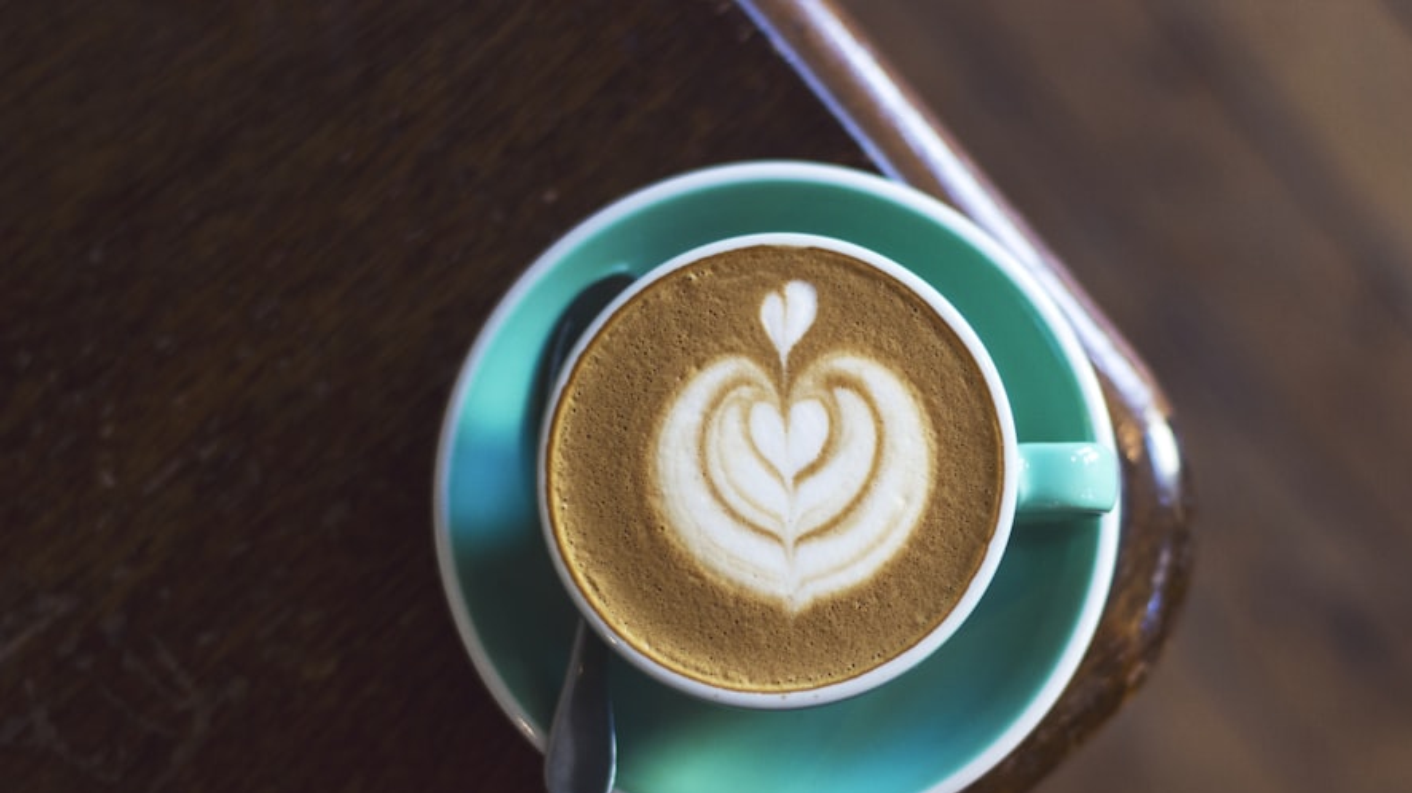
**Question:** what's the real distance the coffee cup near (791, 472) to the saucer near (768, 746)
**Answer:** 2.4 in.

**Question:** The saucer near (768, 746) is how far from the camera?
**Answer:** 18.1 in.

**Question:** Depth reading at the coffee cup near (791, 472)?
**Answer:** 17.4 in.

